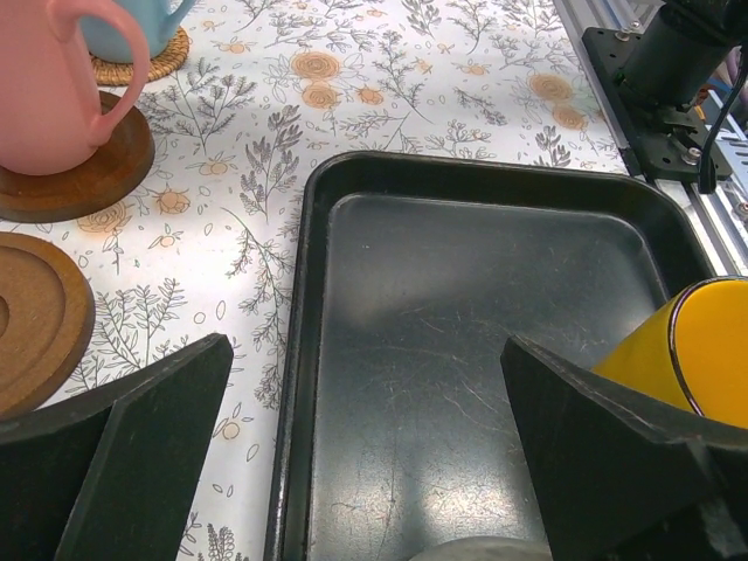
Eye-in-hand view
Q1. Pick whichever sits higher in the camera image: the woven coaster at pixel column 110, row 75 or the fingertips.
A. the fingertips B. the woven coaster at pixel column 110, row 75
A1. B

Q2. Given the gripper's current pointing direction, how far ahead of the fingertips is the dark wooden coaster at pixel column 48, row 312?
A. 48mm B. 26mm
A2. A

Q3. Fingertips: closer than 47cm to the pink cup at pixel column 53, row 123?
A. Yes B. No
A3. A

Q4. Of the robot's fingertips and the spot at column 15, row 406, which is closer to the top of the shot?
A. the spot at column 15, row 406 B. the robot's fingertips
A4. B

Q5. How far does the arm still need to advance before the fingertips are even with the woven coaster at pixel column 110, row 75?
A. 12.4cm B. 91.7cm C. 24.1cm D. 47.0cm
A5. C

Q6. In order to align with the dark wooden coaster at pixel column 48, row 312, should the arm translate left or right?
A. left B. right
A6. A

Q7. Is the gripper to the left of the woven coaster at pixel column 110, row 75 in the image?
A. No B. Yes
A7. A

